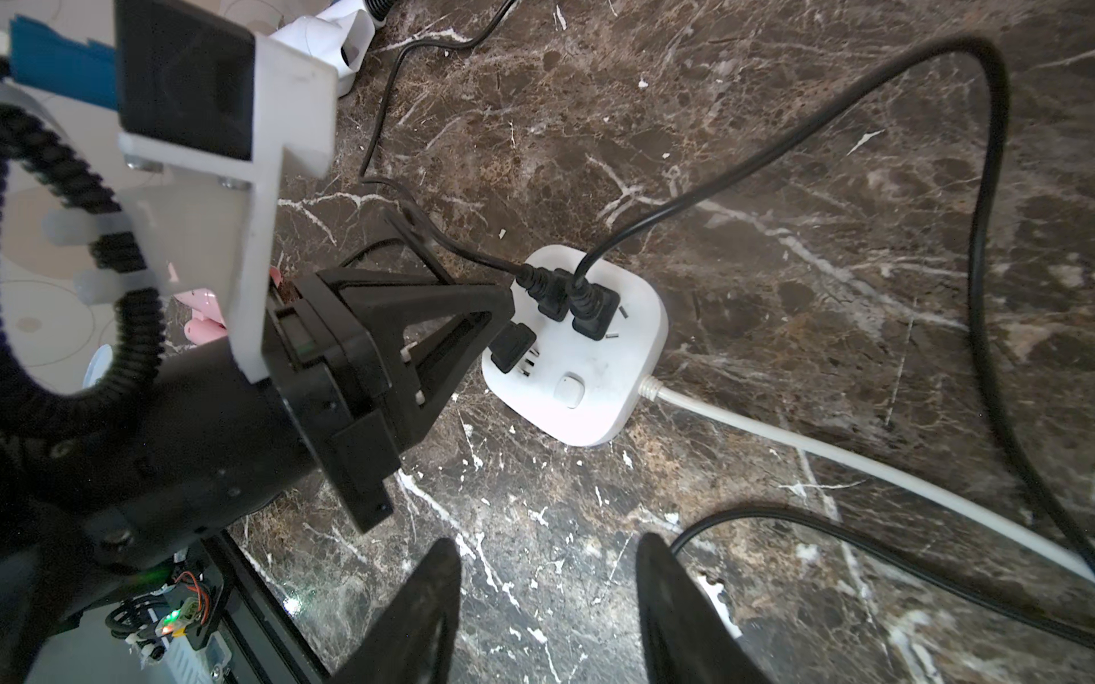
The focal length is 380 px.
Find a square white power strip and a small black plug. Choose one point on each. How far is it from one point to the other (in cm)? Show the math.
Square white power strip: at (572, 388), depth ~ 21.4 cm
Small black plug: at (515, 340), depth ~ 21.4 cm
Difference in the image plane ~ 4.0 cm
Depth difference = 21.4 - 21.4 = 0.0 cm
Total distance = sqrt(difference in the image plane**2 + depth difference**2) = sqrt(4.0**2 + 0.0**2) = 4.0 cm
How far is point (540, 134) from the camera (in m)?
0.29
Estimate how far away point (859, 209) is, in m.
0.20
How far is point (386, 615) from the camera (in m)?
0.07
